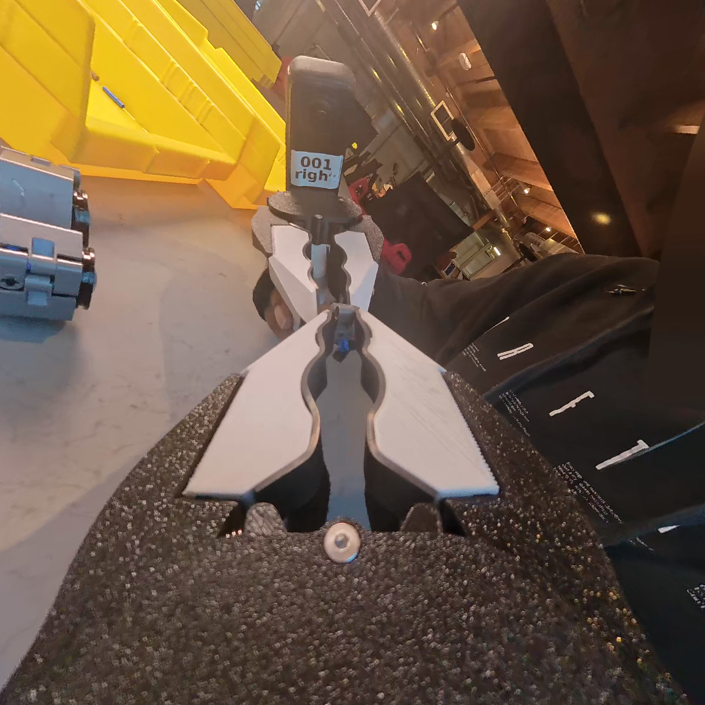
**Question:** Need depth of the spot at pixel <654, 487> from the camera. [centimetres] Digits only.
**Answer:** 19.4

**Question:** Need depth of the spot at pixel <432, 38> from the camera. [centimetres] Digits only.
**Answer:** 447.6

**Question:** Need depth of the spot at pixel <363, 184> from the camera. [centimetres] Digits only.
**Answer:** 134.3

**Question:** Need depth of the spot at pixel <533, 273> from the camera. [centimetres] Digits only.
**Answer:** 37.0

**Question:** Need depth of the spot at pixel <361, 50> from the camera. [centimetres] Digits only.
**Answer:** 440.9

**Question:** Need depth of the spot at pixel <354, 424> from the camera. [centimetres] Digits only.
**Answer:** 30.7

